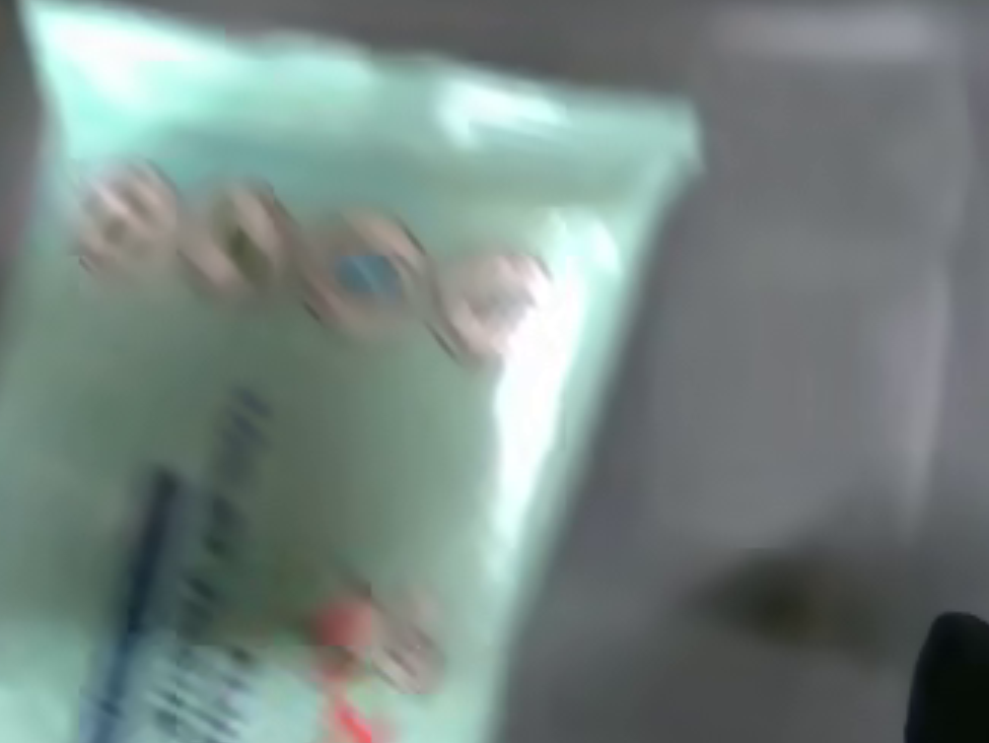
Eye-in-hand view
the pale green tissue packet @ (305, 342) alignment move from the tool axis ... left: 7 mm, up: 19 mm
remaining stroke from the jaw tips to the pale green tissue packet @ (305, 342) ... 32 mm
